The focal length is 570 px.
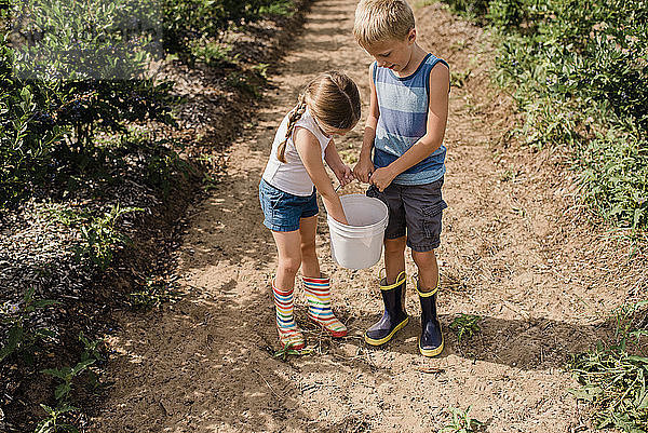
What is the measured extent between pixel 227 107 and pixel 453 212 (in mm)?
2600

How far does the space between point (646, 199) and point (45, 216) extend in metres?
3.86

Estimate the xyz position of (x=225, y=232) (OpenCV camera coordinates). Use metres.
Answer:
(-0.70, 0.12, 4.05)

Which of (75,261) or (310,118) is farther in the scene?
(75,261)

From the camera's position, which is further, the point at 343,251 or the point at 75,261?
the point at 75,261

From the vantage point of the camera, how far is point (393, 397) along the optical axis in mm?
2783

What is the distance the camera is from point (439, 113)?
7.77 feet

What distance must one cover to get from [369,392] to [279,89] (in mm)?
4374

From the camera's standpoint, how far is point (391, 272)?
298 cm

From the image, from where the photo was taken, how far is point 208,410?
2.73m

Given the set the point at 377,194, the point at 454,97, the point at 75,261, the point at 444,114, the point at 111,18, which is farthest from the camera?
the point at 454,97

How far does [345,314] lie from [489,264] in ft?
3.47

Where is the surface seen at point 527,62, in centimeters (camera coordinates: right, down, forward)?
(195, -148, 545)

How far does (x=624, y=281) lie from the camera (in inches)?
135

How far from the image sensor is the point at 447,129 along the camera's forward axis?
537 cm

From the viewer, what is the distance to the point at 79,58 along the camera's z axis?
3.76m

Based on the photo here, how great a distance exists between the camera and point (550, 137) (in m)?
4.62

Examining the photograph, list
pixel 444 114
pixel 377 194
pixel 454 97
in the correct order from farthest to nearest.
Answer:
pixel 454 97
pixel 377 194
pixel 444 114

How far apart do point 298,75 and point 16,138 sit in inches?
175

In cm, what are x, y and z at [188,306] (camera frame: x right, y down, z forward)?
(-80, 53, 336)

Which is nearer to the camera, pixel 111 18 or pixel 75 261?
pixel 75 261

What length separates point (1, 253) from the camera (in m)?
3.37

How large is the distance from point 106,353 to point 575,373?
7.90 ft
